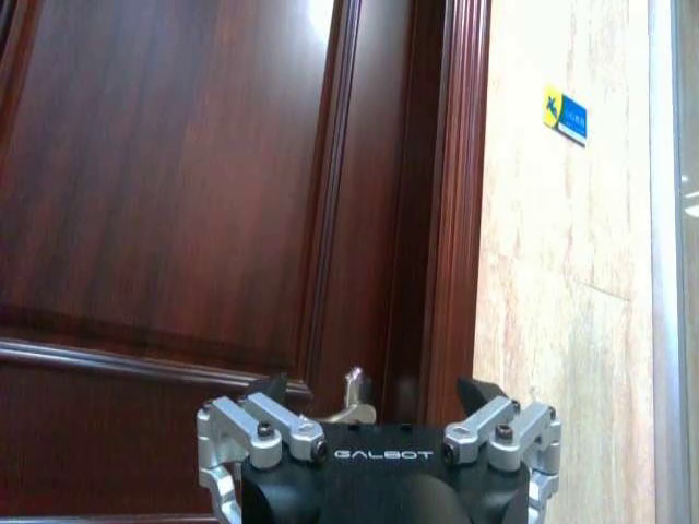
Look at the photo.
Seen from the camera, the spot at pixel x=612, y=306 lies at a depth of 0.684 meters.
Looking through the camera, the spot at pixel x=56, y=336 is about 0.399 meters away.
Looking at the spot at pixel x=279, y=457 and the spot at pixel x=245, y=277, the one further back is the spot at pixel x=245, y=277.
The image puts the spot at pixel x=129, y=25 at a depth of 0.462 meters.
When the spot at pixel x=495, y=284 and the spot at pixel x=43, y=395 are compared by camera distance, the farther is the spot at pixel x=495, y=284.
Going straight from the spot at pixel x=56, y=336 to the spot at pixel x=43, y=395 covers 0.049 meters.
